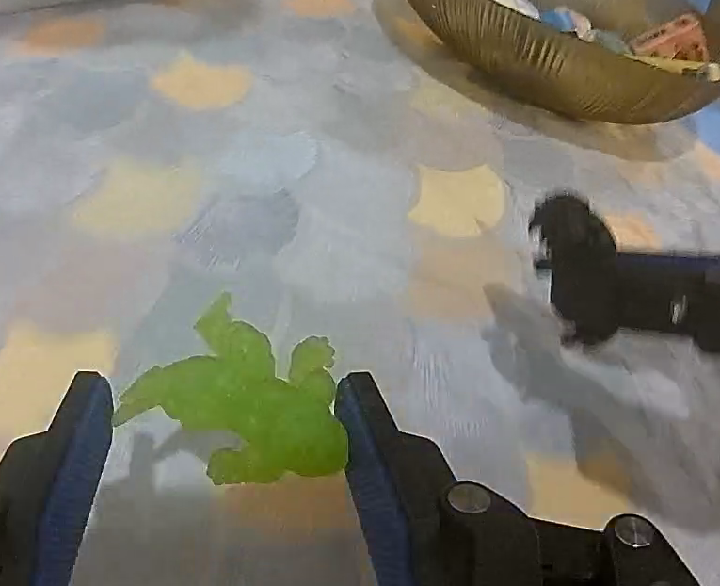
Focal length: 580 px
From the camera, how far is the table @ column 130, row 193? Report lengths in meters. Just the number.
0.224

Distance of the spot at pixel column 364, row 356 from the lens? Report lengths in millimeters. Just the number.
201

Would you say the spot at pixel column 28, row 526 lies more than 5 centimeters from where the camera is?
Yes

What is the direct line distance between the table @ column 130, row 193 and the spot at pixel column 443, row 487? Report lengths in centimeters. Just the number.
18.9

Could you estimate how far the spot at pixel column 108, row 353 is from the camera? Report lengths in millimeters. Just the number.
178

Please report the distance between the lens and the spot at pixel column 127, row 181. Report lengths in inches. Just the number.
9.0

